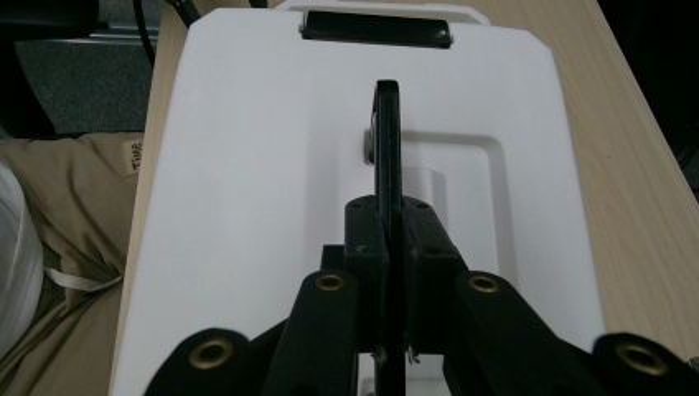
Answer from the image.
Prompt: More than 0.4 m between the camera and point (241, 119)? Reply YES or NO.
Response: NO

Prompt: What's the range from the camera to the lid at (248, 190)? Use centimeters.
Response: Around 16.7 cm.

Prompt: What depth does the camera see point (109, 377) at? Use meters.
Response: Somewhere near 0.361 m.

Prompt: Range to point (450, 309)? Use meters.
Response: I'd estimate 0.072 m.

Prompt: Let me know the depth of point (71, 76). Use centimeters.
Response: I'd estimate 114.4 cm.

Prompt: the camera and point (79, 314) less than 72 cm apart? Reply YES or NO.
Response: YES

